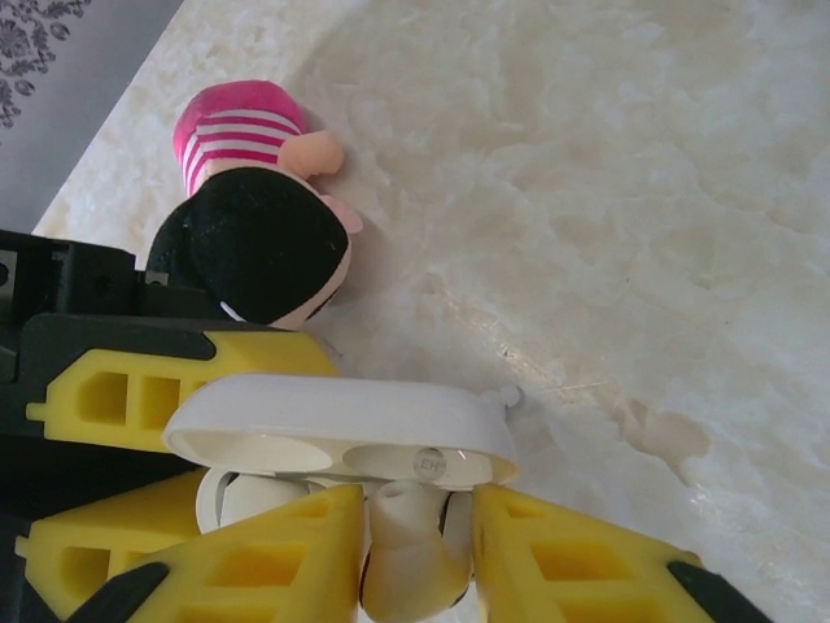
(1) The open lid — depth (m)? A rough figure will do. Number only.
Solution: 0.08
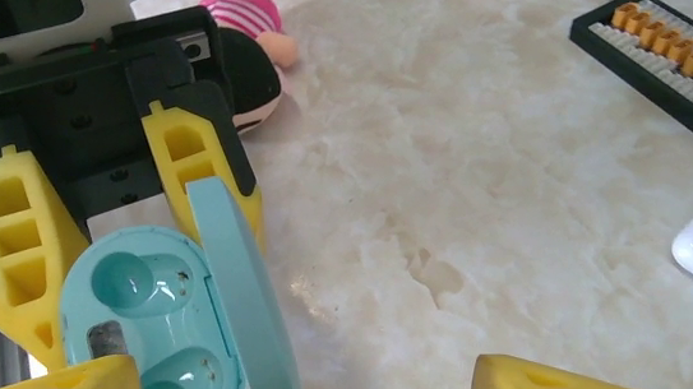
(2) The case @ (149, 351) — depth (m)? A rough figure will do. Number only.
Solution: 0.12
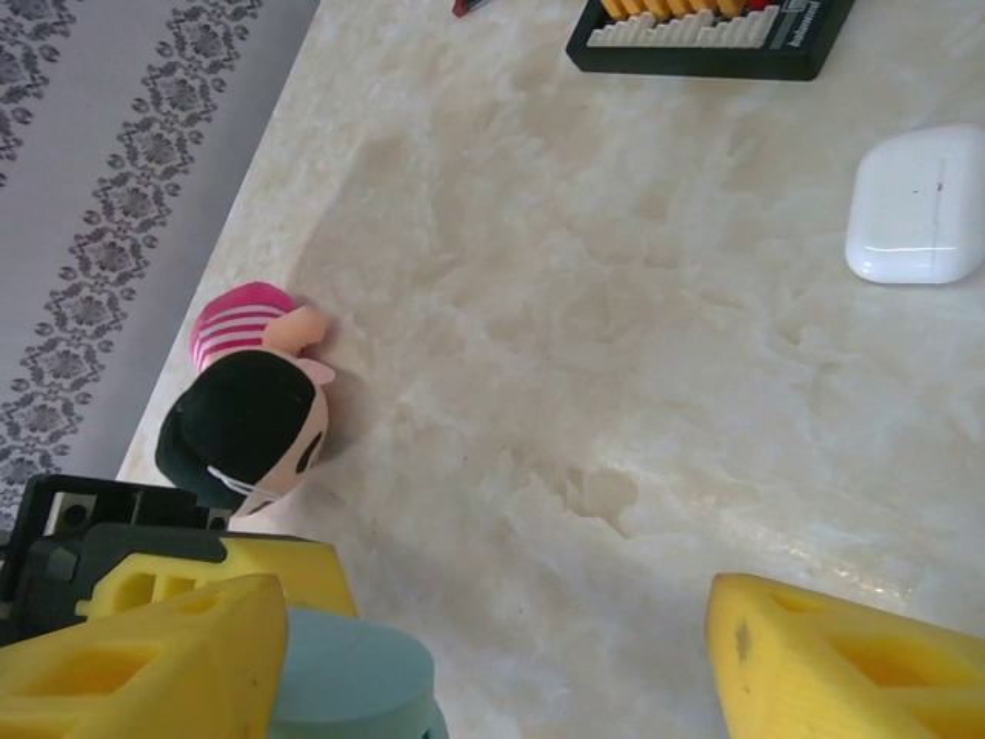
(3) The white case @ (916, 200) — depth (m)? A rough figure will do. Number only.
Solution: 0.22
